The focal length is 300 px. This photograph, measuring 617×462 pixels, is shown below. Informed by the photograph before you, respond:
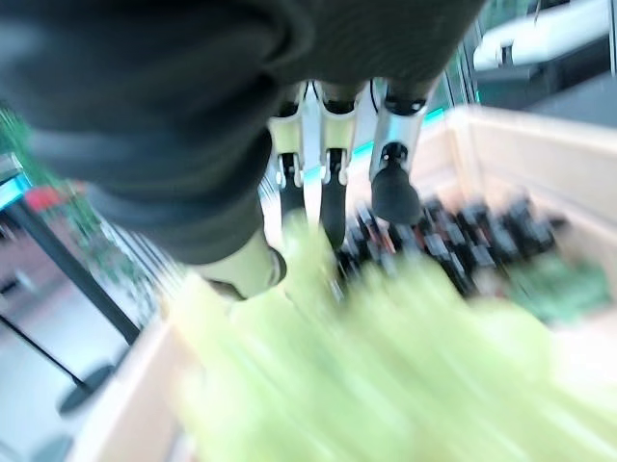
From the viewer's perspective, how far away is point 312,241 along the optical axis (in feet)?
0.625

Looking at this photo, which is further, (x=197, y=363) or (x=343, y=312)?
(x=197, y=363)

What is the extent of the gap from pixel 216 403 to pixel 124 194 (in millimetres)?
129

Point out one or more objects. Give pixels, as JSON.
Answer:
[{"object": "green grapes", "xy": [386, 366]}]

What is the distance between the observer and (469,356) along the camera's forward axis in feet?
0.476

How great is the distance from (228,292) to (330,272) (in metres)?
0.102

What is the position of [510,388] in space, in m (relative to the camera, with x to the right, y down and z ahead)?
(0.097, 0.064, 0.137)

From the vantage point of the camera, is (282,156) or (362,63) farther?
(282,156)

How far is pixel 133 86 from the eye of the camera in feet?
0.149

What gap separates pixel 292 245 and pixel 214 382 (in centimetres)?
8.8

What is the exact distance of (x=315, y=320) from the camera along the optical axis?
0.175m

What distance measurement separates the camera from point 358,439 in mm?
134

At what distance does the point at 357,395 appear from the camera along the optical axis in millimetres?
147

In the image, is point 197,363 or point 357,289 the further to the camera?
point 197,363

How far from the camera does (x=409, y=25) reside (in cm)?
6.2

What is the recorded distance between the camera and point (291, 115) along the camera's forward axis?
5.79 inches

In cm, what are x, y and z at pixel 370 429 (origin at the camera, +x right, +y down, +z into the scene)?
(3.4, 8.2, 13.6)

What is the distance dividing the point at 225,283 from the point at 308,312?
0.087m
